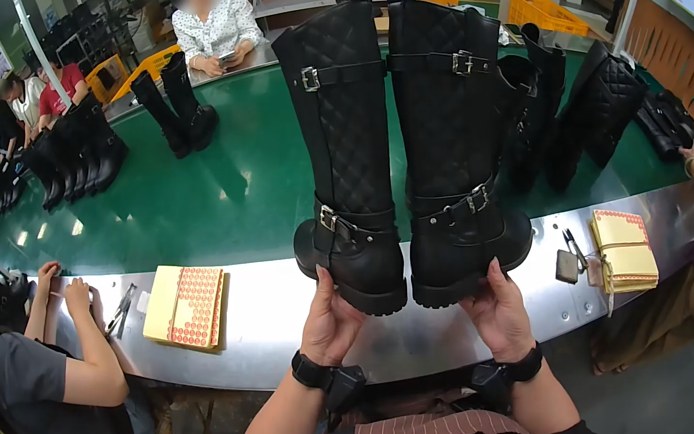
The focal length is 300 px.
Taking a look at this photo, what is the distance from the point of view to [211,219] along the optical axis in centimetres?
65.0

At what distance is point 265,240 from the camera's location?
605 mm

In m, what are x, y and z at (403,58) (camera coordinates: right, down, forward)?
(0.046, -0.132, 0.220)

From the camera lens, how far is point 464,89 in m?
0.25

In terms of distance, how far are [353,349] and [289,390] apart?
0.19 meters

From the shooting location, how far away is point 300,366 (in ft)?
1.09

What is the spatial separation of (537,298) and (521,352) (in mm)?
208

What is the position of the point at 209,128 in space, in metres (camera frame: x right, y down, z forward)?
(-0.427, -0.269, 0.819)

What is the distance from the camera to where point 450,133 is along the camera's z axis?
26.2 centimetres

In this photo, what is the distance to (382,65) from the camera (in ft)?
0.75

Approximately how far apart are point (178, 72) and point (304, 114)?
58.7cm

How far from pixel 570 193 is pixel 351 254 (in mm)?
632

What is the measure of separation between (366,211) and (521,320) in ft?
0.73

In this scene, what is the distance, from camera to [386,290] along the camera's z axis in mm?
299

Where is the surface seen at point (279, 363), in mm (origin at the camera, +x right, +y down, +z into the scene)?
(-113, 240, 439)

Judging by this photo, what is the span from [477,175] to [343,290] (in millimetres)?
194

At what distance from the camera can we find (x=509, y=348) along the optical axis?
29.3 centimetres

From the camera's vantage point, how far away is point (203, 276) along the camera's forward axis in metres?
0.52
